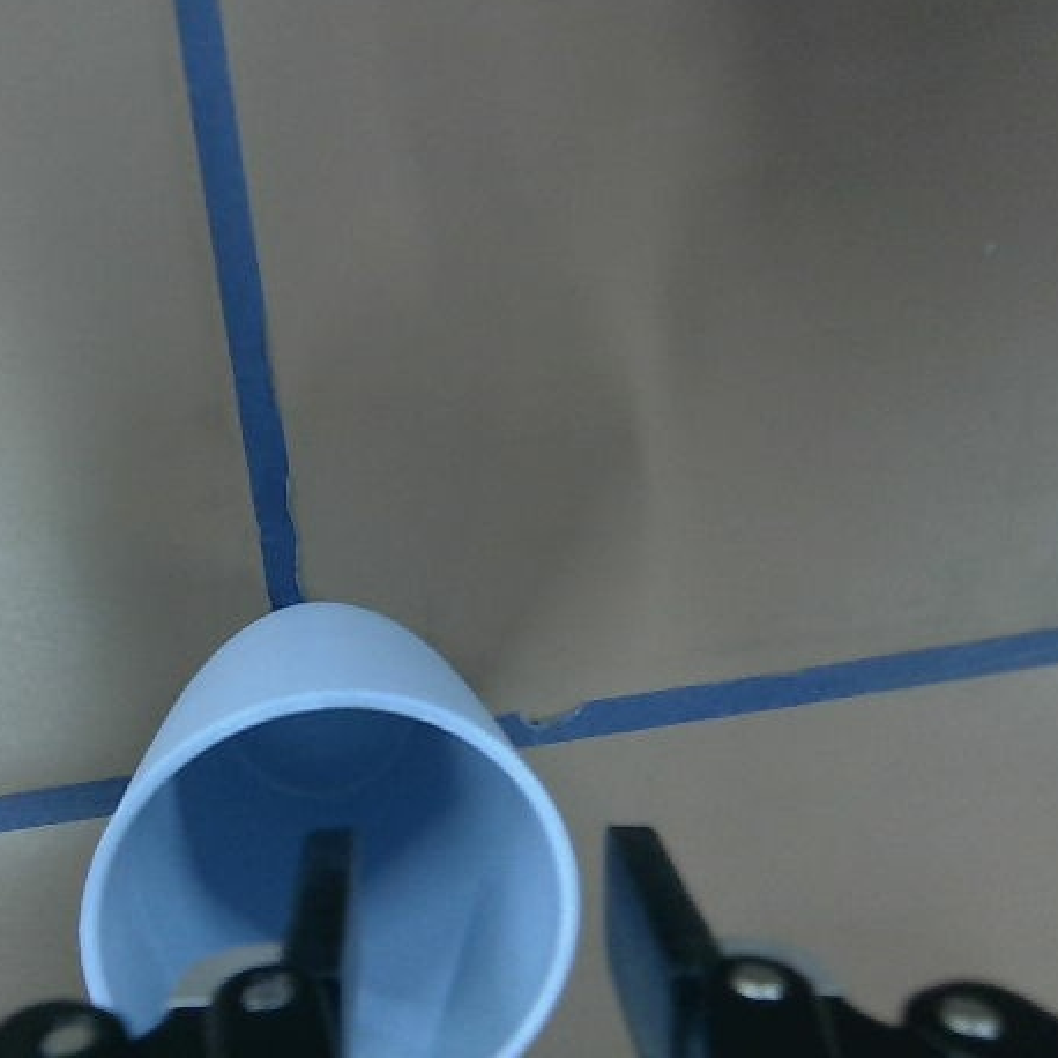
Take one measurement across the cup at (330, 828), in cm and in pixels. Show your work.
Real size: about 7.1 cm
Edge pixels: (121, 804), (571, 857)
Apparent size = sqrt((571 - 121)^2 + (857 - 804)^2) = 453 px
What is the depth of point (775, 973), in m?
0.11
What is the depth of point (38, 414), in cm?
25.0
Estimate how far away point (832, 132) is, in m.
0.25
